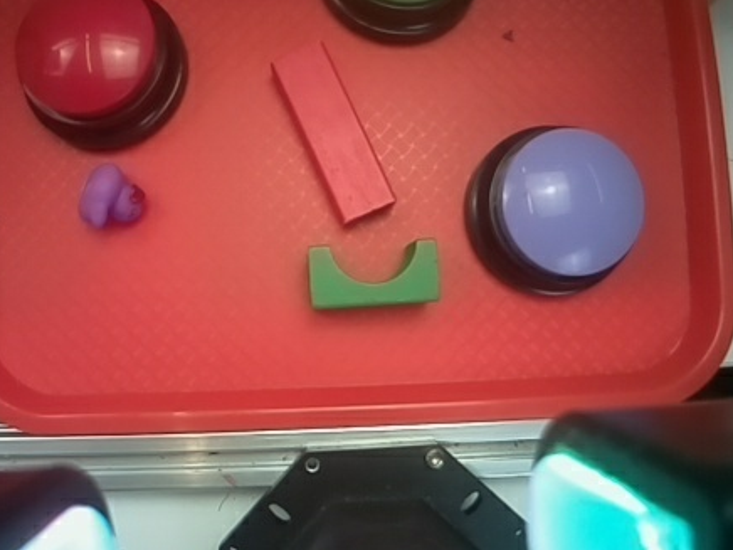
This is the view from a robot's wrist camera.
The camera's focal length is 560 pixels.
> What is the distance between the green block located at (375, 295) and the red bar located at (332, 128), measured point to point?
approximately 88 mm
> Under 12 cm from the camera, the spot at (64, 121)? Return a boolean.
false
